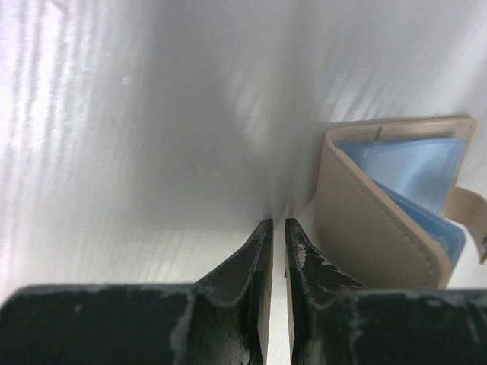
Input: How far left or right should I steer the arm to line up with the card holder near column 387, row 198 (millimeters)?
Output: 34 mm to the right.
